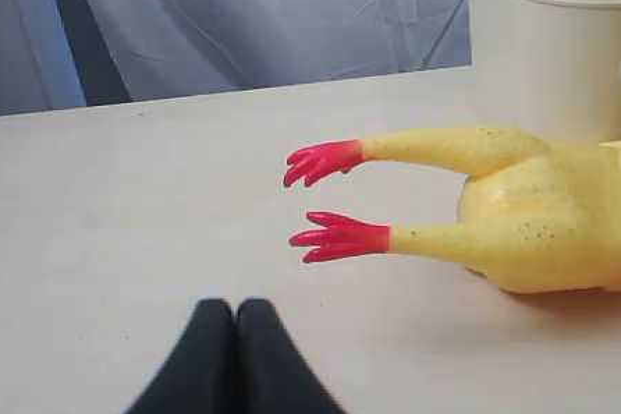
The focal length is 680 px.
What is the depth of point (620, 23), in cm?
35.9
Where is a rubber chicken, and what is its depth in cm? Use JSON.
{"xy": [557, 215], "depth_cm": 34.0}
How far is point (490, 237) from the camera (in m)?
0.334
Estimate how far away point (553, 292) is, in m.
0.388
